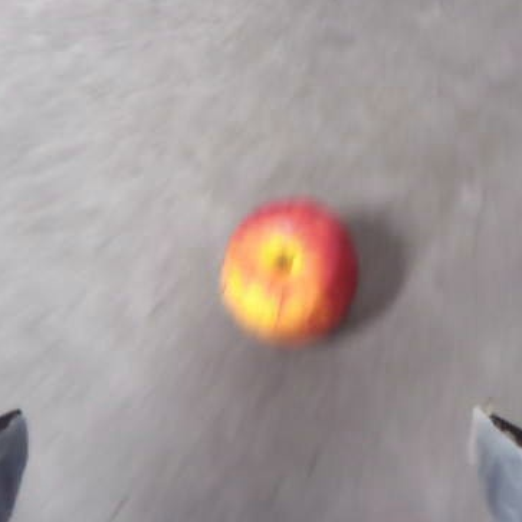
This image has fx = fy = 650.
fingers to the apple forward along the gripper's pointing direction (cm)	19.1
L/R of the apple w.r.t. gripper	right
